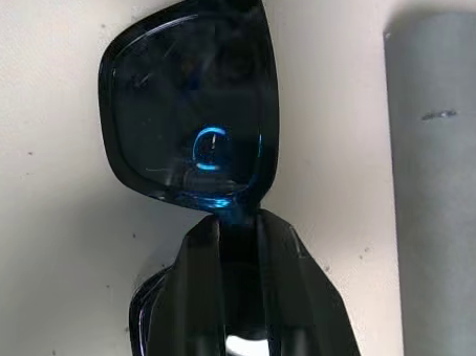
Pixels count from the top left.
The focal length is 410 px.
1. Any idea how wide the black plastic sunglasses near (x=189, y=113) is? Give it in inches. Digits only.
2
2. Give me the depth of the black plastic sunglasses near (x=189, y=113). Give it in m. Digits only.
0.12
